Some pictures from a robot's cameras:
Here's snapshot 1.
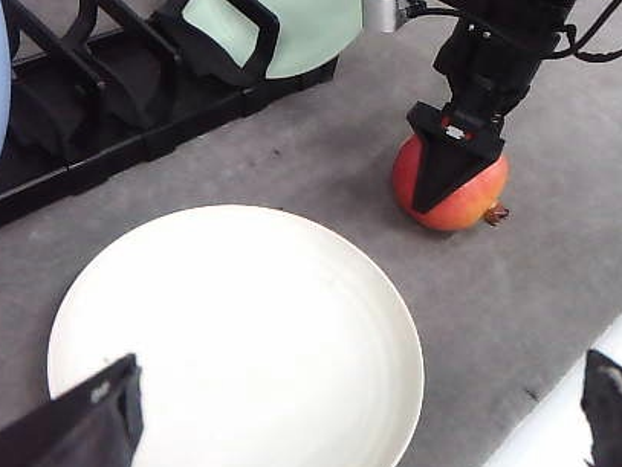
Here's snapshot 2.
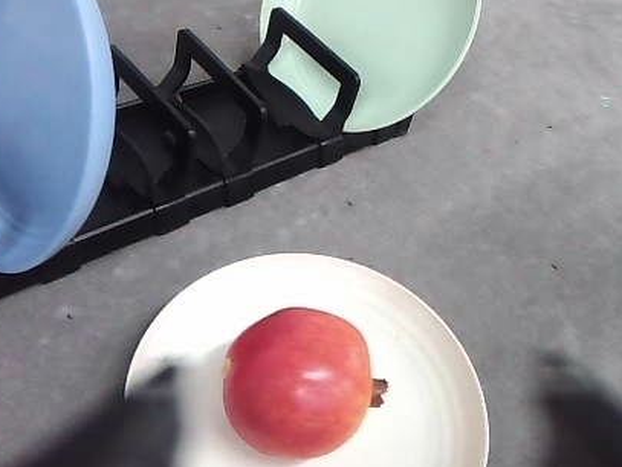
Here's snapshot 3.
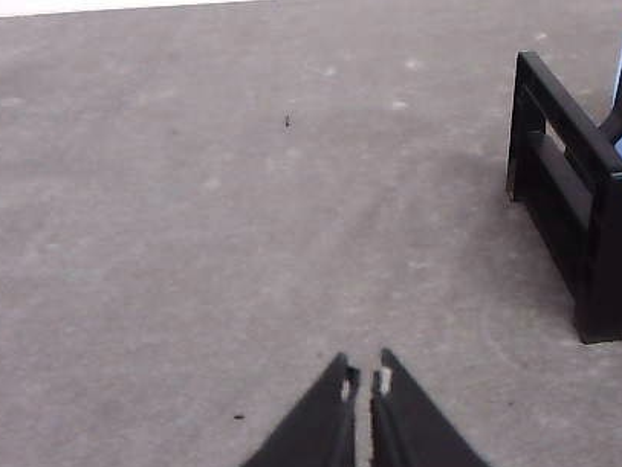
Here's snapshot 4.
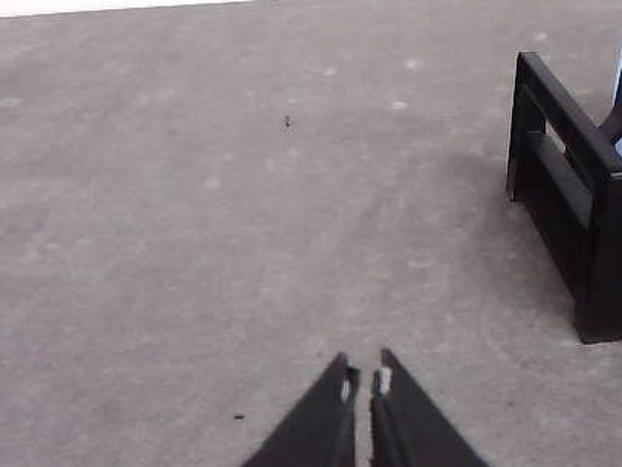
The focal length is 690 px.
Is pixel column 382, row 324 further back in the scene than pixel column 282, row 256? No
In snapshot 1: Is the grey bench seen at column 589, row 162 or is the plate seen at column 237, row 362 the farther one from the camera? The grey bench
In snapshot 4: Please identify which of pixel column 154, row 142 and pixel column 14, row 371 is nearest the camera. Pixel column 14, row 371
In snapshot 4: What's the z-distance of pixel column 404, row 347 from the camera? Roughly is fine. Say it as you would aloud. Twenty-eight centimetres
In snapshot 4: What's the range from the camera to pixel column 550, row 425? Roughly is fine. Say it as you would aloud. Twenty-five centimetres
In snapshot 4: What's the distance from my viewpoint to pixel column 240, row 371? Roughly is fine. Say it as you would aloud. Twenty-eight centimetres
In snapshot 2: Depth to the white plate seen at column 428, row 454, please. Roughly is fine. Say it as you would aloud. Forty centimetres
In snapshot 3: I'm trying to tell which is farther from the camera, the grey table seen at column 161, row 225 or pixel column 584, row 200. The grey table seen at column 161, row 225
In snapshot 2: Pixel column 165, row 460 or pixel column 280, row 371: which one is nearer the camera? Pixel column 165, row 460
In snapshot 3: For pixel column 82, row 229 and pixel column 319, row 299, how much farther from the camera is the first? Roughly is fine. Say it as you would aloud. Seven centimetres
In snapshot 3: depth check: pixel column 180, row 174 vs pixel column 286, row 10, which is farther Pixel column 286, row 10
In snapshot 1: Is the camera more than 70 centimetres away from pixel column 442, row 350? No
